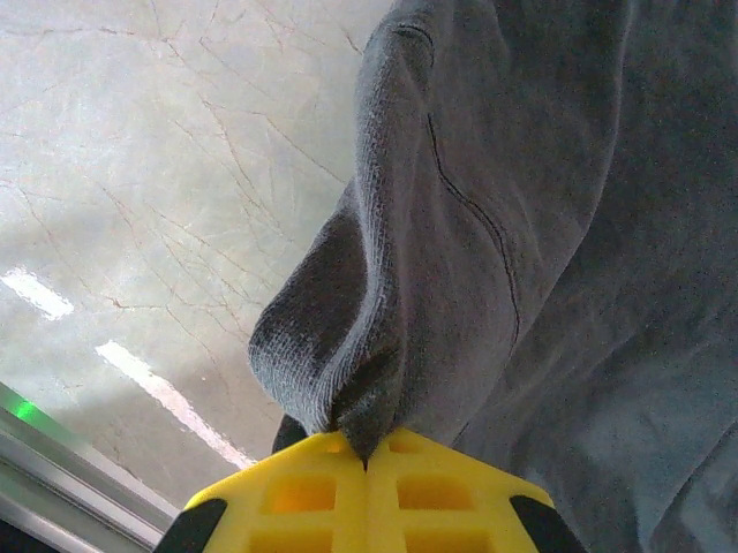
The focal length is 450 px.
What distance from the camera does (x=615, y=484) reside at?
293mm

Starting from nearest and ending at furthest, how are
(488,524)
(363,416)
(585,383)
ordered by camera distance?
(488,524) → (363,416) → (585,383)

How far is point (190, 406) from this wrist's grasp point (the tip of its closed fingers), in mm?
147

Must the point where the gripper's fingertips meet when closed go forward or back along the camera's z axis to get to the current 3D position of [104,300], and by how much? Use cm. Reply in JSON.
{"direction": "forward", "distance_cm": 10.1}

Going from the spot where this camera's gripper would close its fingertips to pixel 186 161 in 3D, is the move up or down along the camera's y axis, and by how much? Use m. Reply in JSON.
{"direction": "up", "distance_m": 0.085}

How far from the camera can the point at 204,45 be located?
189 mm

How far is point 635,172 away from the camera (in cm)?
26.0

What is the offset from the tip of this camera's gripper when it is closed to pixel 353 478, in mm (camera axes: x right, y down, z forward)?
(-2, -5, -24)

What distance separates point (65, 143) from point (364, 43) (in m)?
0.135

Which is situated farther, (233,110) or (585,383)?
(585,383)

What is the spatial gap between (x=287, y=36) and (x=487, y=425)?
22.1 cm

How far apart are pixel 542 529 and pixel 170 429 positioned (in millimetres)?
196

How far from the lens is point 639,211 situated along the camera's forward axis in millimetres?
264

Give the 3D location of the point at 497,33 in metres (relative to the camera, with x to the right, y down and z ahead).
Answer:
(0.065, -0.117, 0.215)

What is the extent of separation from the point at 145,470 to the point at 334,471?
0.181 m

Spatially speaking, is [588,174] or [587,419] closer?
[588,174]

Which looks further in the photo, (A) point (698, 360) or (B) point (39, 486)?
(A) point (698, 360)

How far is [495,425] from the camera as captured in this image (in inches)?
10.01

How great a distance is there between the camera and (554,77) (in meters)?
0.229

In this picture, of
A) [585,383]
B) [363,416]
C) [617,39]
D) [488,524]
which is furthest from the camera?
[585,383]

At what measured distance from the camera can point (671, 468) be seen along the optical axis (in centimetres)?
29.2

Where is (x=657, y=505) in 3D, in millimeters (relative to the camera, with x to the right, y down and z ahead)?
(194, 149, 294)

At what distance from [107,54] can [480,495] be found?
20.4 cm

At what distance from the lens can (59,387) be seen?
0.194 m

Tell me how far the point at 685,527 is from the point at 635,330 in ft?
0.501

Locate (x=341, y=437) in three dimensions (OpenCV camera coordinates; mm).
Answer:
(-4, 29, 82)

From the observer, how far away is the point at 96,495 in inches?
8.11
